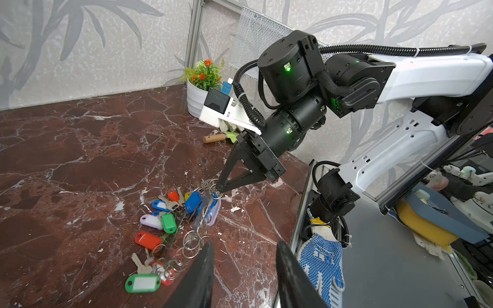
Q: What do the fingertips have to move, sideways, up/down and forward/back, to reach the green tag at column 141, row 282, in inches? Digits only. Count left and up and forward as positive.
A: +6.2, -7.7, +3.7
